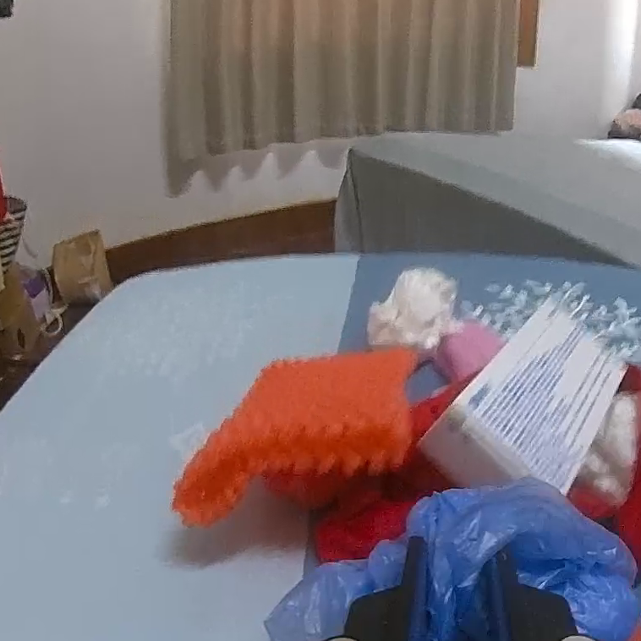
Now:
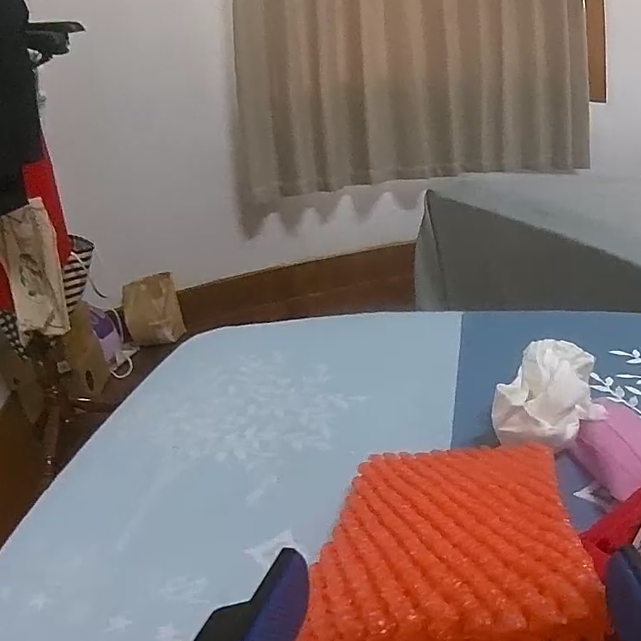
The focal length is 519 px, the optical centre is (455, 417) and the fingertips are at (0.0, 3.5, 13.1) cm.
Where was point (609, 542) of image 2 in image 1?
[437, 407]
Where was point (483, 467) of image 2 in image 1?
[352, 363]
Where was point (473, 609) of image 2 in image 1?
[311, 428]
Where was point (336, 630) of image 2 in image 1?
[221, 448]
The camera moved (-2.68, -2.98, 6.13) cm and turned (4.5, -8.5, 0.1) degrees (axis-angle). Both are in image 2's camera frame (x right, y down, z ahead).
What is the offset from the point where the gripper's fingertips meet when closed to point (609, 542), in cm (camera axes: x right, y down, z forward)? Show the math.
Match in image 1: (437, 407)
Lens distortion: too large to triangulate
Depth by eye ~ 17.2 cm
Right of the camera ~ 5.4 cm
Down from the camera ~ 4.4 cm
From the fingertips = (right, down, depth) - fingertips = (5.4, 4.4, 17.2) - (0.0, 3.5, 13.1) = (5.4, 0.9, 4.1) cm
Would closing now pinch that exact spot? no
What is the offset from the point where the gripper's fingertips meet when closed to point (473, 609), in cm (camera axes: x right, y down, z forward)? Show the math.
Match in image 1: (311, 428)
Lens distortion: small
Corrected for the turn = (311, 428) rotated by (-4.5, 8.5, -0.1) degrees = (391, 468)
Disparity in y = 468 - 609 = -141 px
Pixels from centre = 468 - 417 = 51 px
Depth = (focal length * move down - pixels from centre * move ahead) / disparity = (519 * (-2.98) - 51 * 6.13) / (-141) = (-1546.62 - 312.63) / (-141) = -1859.25 / (-141) = 13.2 cm
Right of the camera ~ 0.5 cm
Down from the camera ~ 5.1 cm
From the fingertips = (right, down, depth) - fingertips = (0.5, 5.1, 13.2) - (0.0, 3.5, 13.1) = (0.5, 1.6, 0.1) cm
Would closing now pinch that exact spot? maybe
